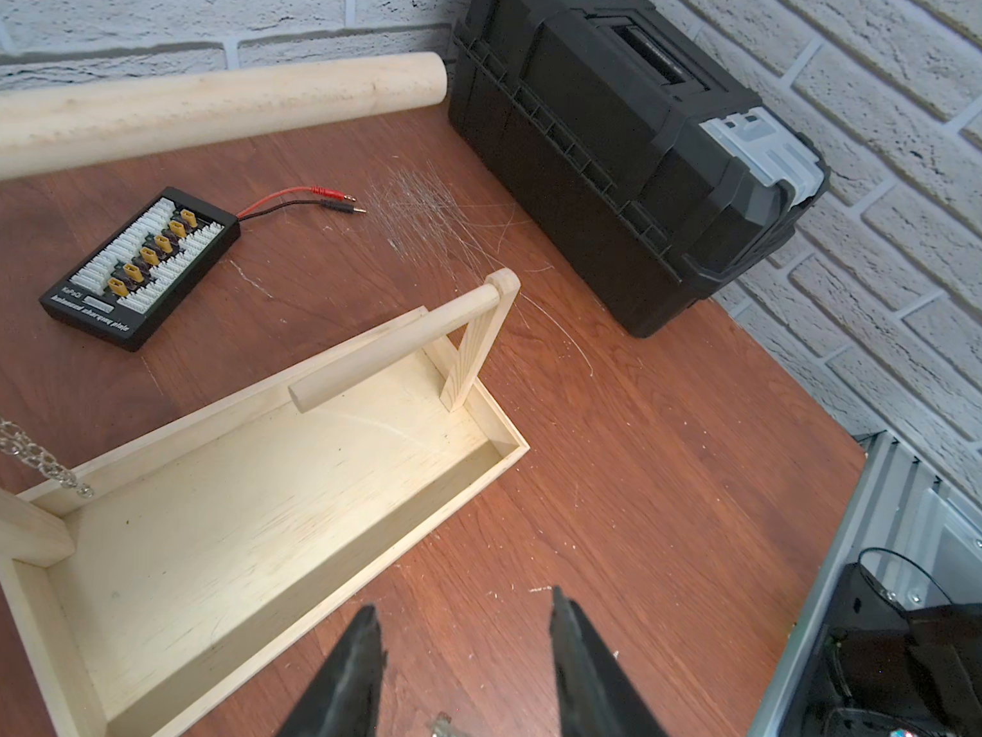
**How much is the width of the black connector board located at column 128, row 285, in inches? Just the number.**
3.0

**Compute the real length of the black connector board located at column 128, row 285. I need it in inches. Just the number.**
5.6

